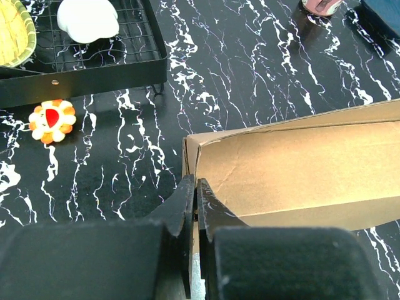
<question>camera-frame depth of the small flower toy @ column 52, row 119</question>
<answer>Roughly 33.4 cm from the viewpoint.</answer>
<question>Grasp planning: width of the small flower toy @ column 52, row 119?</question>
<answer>Somewhere near 6.3 cm.</answer>
